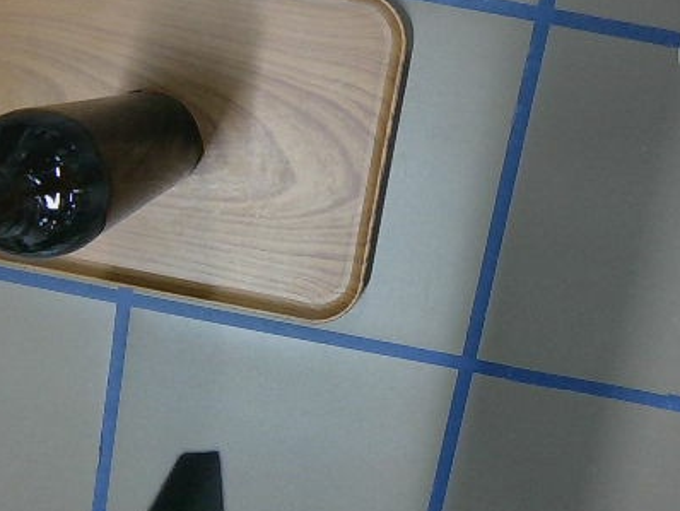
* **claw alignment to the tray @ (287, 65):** 8.3 cm to the left; 9.6 cm up
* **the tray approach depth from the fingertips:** 35.9 cm
